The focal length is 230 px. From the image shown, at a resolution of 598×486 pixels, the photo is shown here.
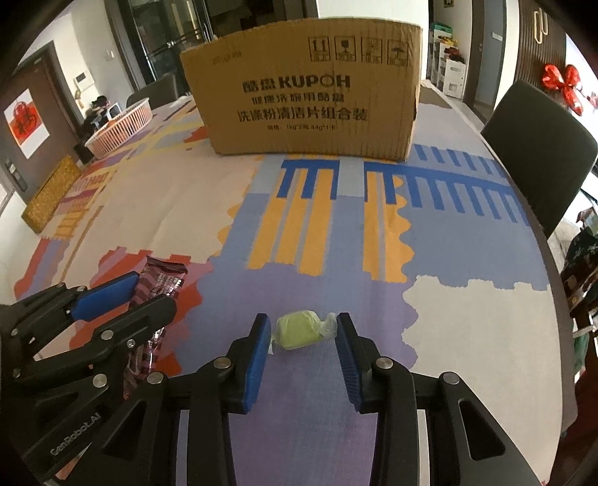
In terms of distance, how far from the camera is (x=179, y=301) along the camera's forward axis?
0.530ft

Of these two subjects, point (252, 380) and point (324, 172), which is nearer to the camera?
point (252, 380)

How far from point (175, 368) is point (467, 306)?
21.2 cm

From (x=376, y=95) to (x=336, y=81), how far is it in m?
0.04

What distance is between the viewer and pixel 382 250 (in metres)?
0.16

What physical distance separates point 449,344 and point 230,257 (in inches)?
6.79

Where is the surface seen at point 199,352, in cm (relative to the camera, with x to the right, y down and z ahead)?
(-7.1, 6.5, 13.8)

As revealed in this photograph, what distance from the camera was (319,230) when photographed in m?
0.18

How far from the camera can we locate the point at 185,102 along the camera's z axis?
1.738 feet

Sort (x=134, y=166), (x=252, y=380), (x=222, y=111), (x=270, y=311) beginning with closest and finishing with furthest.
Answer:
(x=252, y=380) → (x=270, y=311) → (x=222, y=111) → (x=134, y=166)

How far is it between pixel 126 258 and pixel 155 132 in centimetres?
40.8

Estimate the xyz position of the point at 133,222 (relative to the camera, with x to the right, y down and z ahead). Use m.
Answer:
(-0.209, -0.044, 0.228)

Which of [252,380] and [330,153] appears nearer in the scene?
[252,380]

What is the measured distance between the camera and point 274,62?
14.8 centimetres

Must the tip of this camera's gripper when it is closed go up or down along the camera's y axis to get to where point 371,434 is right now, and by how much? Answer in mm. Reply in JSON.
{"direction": "down", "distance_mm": 65}

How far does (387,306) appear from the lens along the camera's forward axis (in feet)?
0.46

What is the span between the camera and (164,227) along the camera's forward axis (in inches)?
8.30

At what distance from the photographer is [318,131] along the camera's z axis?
20.9 centimetres

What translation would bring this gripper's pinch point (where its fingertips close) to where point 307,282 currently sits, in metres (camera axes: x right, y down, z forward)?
(0.002, -0.019, 0.029)

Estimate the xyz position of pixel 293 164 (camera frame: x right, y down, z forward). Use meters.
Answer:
(-0.010, -0.100, 0.233)

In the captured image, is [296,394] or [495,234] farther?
[495,234]

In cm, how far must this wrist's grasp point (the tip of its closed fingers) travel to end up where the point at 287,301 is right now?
2.6

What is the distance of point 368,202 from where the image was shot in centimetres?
19.1

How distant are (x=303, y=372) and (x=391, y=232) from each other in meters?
0.12

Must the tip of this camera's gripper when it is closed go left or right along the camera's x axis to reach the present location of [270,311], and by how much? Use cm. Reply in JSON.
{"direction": "left", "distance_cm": 2.2}

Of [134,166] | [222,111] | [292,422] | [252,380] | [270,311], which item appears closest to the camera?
[252,380]

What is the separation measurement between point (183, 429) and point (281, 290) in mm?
124
